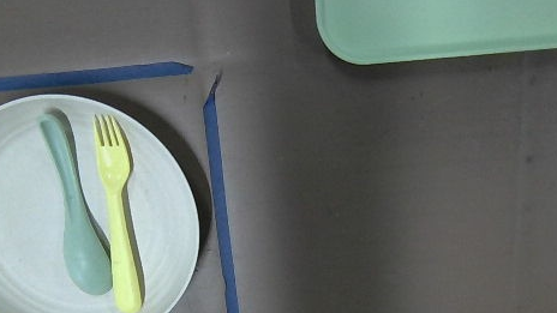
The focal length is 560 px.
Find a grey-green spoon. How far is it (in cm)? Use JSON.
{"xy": [87, 260], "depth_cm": 45.5}
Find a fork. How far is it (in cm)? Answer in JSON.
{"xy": [113, 162], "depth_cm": 42.2}
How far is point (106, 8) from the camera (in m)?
0.406
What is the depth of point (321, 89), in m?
0.422
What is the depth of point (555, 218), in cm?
45.0
